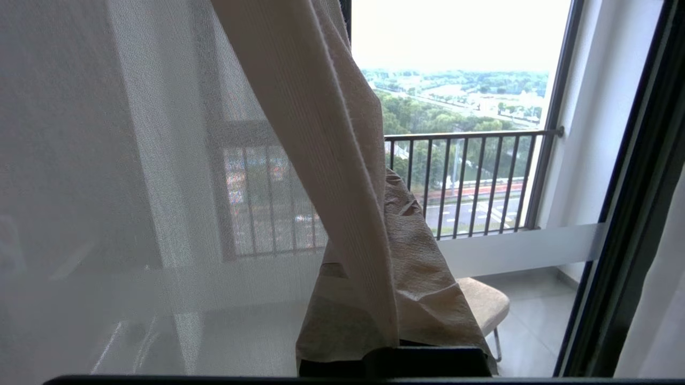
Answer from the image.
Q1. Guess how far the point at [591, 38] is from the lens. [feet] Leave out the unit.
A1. 5.8

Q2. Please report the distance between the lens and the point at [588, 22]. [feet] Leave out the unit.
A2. 5.8

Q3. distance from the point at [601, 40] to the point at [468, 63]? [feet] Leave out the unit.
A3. 2.2

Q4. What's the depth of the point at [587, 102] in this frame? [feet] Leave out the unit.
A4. 6.1

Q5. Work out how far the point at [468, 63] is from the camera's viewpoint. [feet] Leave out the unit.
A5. 6.1

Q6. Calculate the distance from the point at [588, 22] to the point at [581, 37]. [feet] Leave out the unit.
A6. 0.2

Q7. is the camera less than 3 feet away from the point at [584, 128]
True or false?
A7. False.

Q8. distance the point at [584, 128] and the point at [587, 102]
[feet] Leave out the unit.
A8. 0.5

